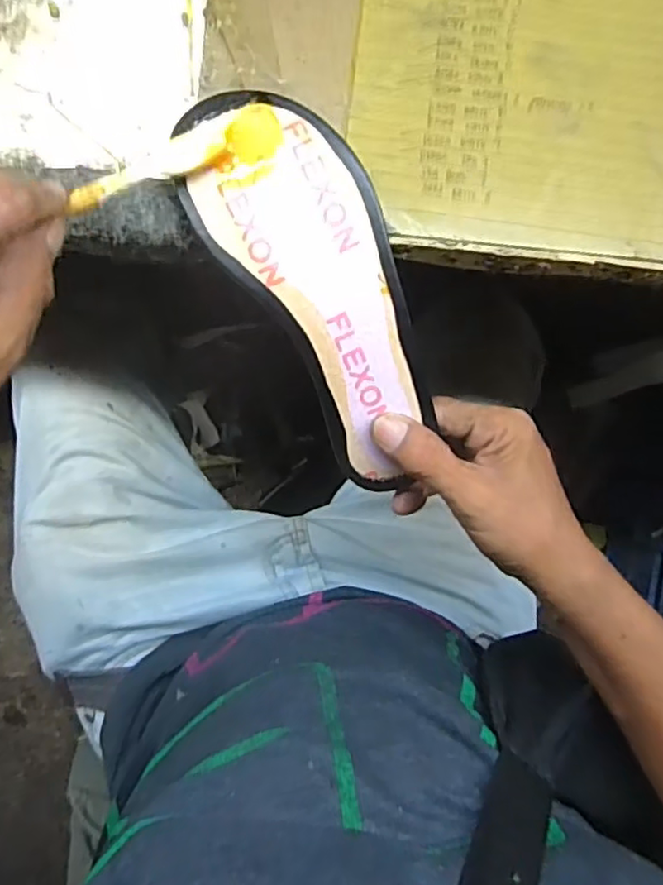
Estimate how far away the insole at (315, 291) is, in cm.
33.7
